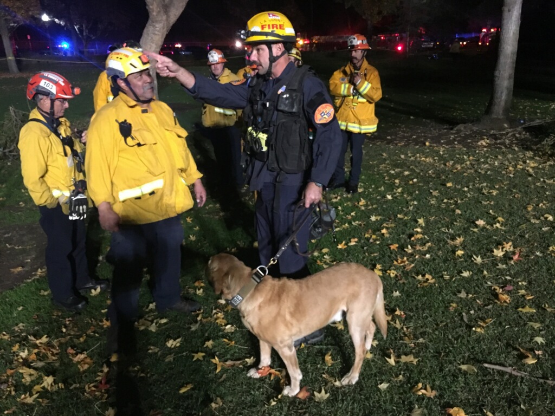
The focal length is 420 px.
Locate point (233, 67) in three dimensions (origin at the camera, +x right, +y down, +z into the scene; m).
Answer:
(-3.35, -10.75, 32.00)

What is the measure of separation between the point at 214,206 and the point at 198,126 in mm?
3107

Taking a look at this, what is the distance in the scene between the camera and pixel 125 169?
334 centimetres

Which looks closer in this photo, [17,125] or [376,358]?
[376,358]

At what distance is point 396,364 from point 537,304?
169cm

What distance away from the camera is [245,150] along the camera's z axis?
3.74 metres

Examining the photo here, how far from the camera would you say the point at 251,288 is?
2.93 metres

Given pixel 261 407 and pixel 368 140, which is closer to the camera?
pixel 261 407

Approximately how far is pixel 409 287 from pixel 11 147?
412 inches

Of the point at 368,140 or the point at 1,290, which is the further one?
the point at 368,140

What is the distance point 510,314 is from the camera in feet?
13.0

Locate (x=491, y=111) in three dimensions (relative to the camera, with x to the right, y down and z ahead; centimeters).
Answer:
(606, -274, 1180)

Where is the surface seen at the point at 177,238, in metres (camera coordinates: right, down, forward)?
(-0.92, 0.28, 3.85)

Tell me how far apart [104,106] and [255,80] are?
126 cm

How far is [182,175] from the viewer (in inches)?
153

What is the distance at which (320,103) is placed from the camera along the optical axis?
10.7ft

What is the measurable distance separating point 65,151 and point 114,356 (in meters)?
1.99

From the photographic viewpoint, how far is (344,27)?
6166 cm

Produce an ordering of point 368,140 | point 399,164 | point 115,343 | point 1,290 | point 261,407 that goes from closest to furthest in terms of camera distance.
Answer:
1. point 261,407
2. point 115,343
3. point 1,290
4. point 399,164
5. point 368,140

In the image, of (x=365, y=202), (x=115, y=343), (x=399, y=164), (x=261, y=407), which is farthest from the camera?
(x=399, y=164)

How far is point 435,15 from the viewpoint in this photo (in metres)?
46.5

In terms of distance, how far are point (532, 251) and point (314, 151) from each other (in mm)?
3396

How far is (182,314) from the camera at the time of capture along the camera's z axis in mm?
4258
